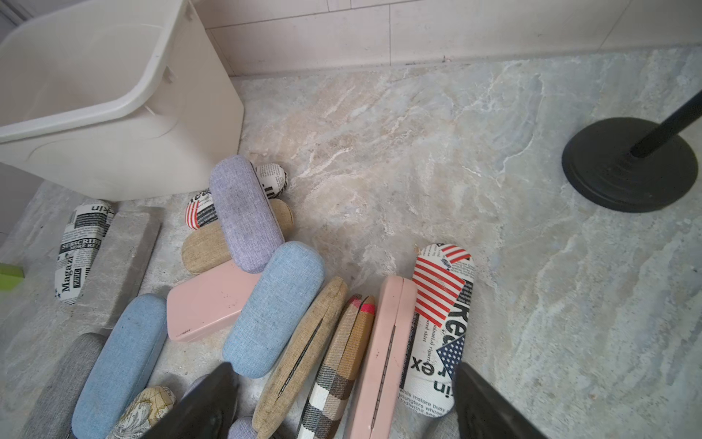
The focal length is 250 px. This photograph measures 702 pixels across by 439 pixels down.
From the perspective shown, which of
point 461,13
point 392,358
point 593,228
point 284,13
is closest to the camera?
point 392,358

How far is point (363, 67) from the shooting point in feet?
1.528

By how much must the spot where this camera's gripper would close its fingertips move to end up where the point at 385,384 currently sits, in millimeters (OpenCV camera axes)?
(37, 66, 109)

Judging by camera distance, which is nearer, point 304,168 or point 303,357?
point 303,357

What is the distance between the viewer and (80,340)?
0.332 metres

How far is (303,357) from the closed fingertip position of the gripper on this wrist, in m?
0.157

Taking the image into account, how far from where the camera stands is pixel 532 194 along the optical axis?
0.302 metres

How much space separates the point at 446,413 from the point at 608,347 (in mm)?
170

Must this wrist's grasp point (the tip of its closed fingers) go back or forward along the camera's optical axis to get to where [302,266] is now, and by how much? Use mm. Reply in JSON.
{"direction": "forward", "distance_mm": 158}

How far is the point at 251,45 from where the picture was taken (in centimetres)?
46.2

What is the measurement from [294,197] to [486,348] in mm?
300

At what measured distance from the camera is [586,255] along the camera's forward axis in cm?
26.8

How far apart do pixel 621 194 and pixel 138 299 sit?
23.44 inches

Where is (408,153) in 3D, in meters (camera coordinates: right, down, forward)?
(0.100, -0.107, 0.360)

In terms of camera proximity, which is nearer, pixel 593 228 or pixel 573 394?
pixel 573 394

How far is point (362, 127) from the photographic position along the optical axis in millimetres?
394

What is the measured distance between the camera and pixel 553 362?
9.55 inches

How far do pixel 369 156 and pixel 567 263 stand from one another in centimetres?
26.8

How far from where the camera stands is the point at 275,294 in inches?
10.07

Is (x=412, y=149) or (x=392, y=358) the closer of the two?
(x=392, y=358)

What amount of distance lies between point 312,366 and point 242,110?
42.3 cm

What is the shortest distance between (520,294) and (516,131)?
20.8 centimetres

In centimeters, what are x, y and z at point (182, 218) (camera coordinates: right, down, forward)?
(-25.9, -2.3, 40.7)

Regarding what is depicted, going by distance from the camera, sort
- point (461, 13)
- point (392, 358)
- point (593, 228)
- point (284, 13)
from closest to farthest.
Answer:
point (392, 358)
point (593, 228)
point (461, 13)
point (284, 13)

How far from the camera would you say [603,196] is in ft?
0.898

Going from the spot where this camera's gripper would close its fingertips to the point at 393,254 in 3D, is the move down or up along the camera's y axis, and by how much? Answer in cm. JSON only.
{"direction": "up", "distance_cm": 2.5}

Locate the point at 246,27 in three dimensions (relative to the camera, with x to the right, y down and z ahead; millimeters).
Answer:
(-164, -338, 435)
